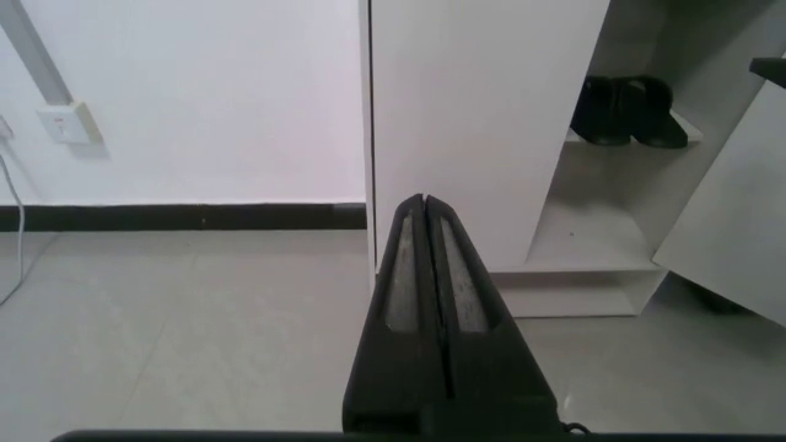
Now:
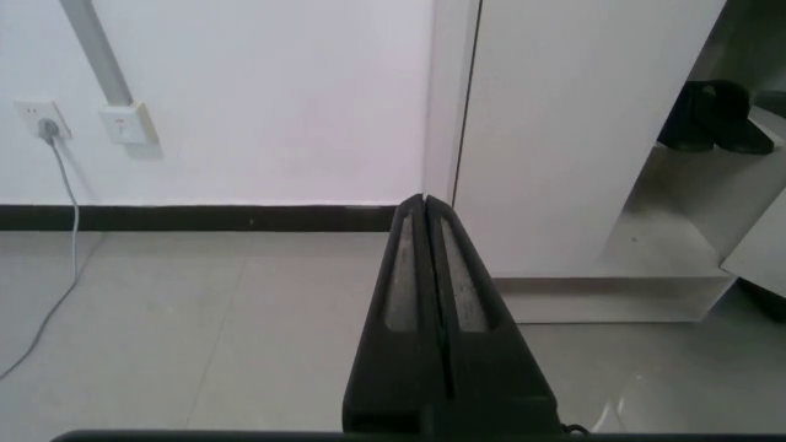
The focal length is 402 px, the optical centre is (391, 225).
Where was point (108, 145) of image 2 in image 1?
[51, 145]
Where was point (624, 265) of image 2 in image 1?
[559, 260]
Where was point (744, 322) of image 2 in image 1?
[685, 315]
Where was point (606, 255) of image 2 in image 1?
[542, 250]
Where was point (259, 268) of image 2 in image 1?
[207, 266]
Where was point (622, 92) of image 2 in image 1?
[526, 87]
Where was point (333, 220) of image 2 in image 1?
[283, 218]
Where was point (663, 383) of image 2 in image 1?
[599, 376]
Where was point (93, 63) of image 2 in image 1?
[26, 62]
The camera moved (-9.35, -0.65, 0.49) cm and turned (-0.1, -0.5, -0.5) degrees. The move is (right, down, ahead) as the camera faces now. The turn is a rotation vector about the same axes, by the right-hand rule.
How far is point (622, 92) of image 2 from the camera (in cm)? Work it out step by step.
In image 1: (526, 87)
Lens distortion: small
Without the rotation = (526, 87) rotated by (0.1, 0.5, 0.5) degrees = (531, 87)
Parallax in x = 531 - 622 = -91 px
Pixels from centre = 531 - 391 = 140 px
Depth = (focal length * move right - pixels from centre * move ahead) / parallax = (402 * (-9.35) - 140 * 0.49) / (-91) = (-3758.7 - 68.6) / (-91) = -3827.3 / (-91) = 42.1 cm
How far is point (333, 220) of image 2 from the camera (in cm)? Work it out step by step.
In image 1: (283, 218)
Lens distortion: small
Without the rotation = (283, 218) rotated by (0.1, 0.5, 0.5) degrees = (287, 216)
Parallax in x = 287 - 333 = -46 px
Pixels from centre = 287 - 391 = -104 px
Depth = (focal length * move right - pixels from centre * move ahead) / parallax = (402 * (-9.35) - (-104) * 0.49) / (-46) = (-3758.7 - (-50.96)) / (-46) = -3707.74 / (-46) = 80.6 cm
